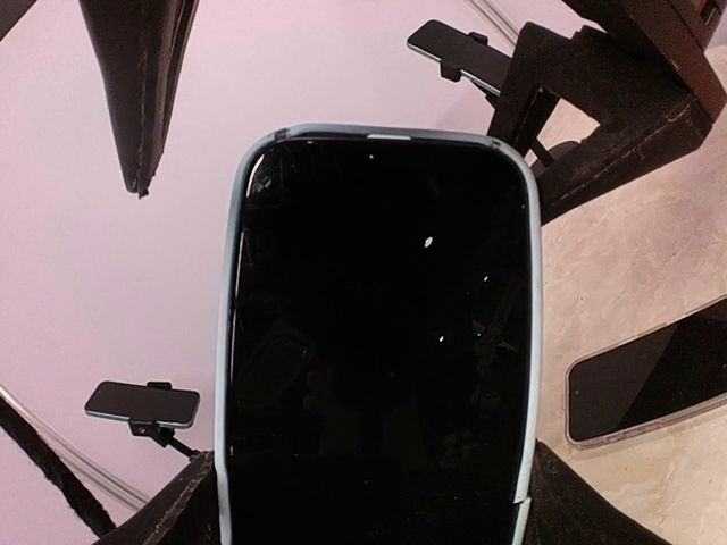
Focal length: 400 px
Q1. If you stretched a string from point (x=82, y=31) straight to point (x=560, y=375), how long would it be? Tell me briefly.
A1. It comes to 34.1 inches.

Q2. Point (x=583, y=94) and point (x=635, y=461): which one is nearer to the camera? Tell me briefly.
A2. It looks like point (x=583, y=94) is nearer.

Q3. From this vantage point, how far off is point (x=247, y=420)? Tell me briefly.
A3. Maybe 3.3 inches.

